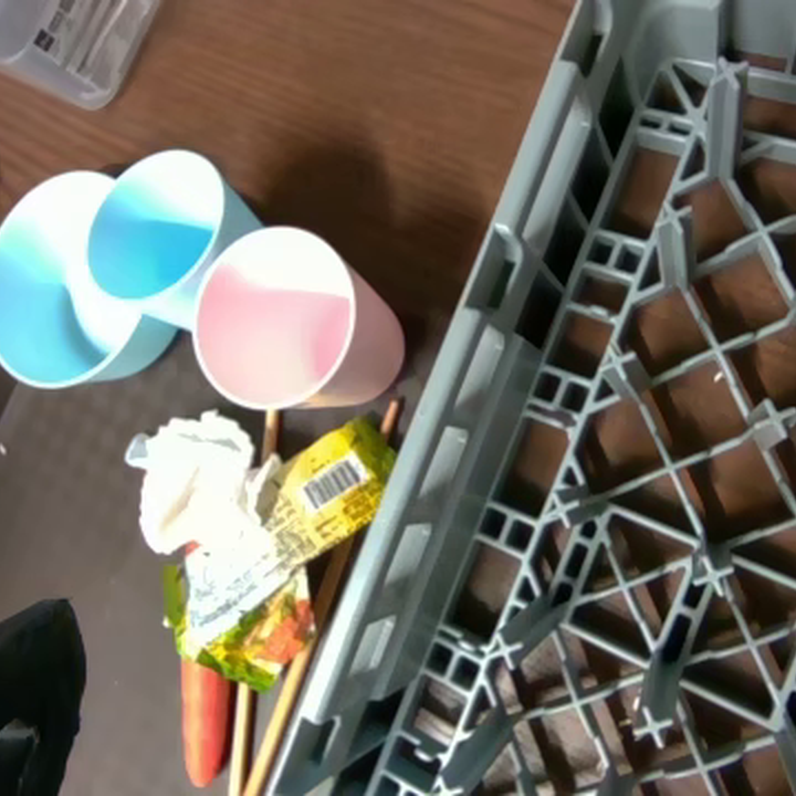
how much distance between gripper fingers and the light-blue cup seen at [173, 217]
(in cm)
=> That's about 32.1 cm.
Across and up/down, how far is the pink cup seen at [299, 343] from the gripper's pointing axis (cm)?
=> Move 7.5 cm left and 4.9 cm down.
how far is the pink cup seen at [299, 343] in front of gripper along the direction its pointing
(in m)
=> Around 0.249 m to go.
